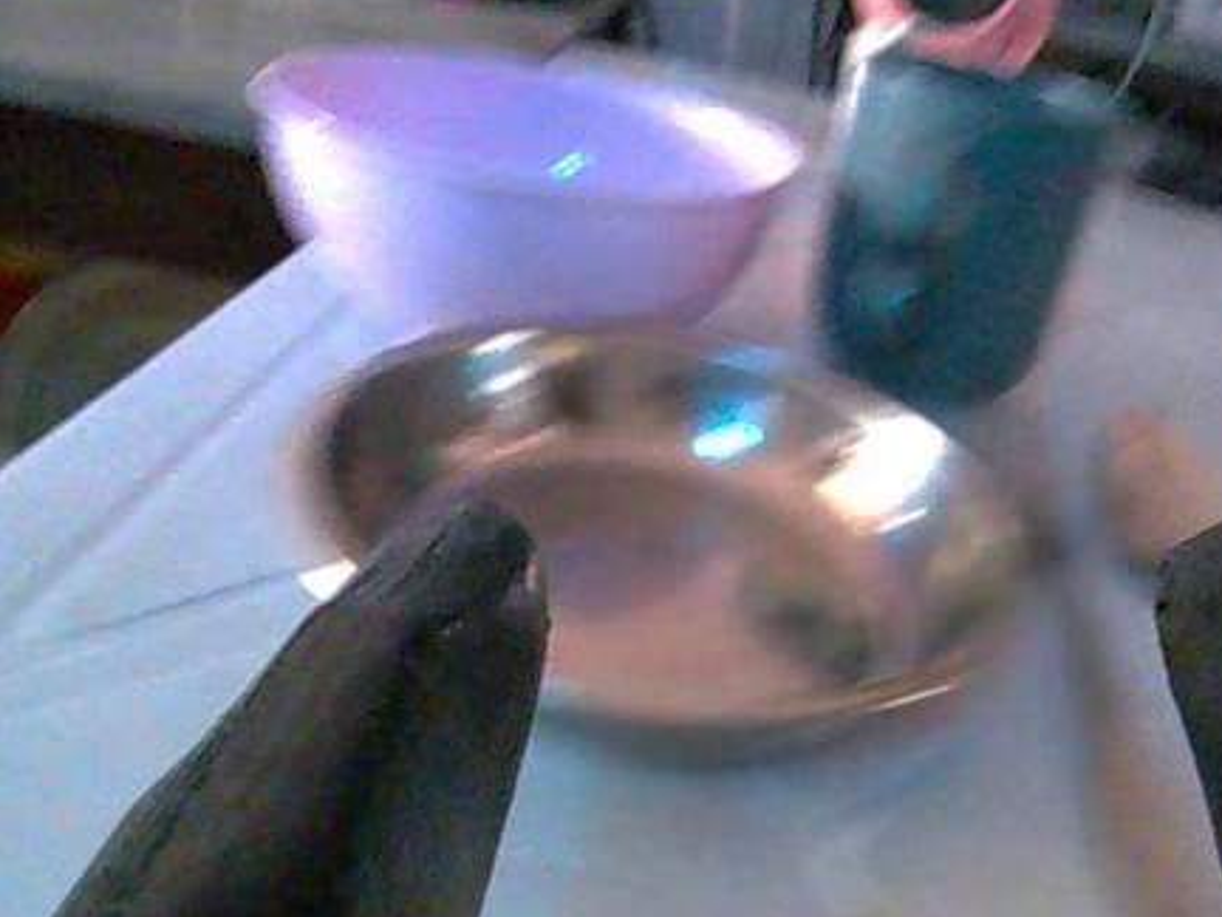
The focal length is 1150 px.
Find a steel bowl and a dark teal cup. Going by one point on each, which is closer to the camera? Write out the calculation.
Steel bowl: pixel (683, 533), depth ≈ 24.9 cm
Dark teal cup: pixel (951, 216), depth ≈ 30.1 cm
Depths: 24.9 < 30.1
Answer: steel bowl
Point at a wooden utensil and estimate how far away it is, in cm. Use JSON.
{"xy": [1161, 488], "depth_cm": 31.9}
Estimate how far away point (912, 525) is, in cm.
25.6
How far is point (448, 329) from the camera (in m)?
0.271
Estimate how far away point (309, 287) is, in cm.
33.5
